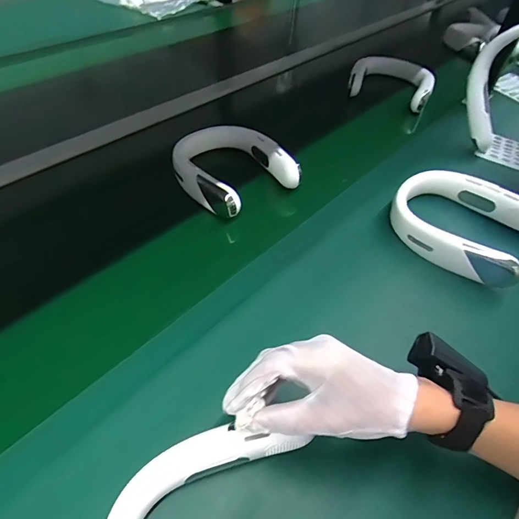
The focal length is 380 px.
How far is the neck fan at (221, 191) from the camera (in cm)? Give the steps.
Edges: (173, 170), (301, 170)
Actual size ≈ 22.1 cm
Size in the image = 301 - 173 = 128 px
Distance = focal length * actual size / size in the image = 380 * 22.1 / 128 = 65.6 cm
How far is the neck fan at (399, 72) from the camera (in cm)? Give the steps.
Edges: (350, 71), (431, 93)
Actual size ≈ 21.4 cm
Size in the image = sqrt((431 - 350)^2 + (93 - 71)^2) = 84 px
Distance = focal length * actual size / size in the image = 380 * 21.4 / 84 = 96.8 cm
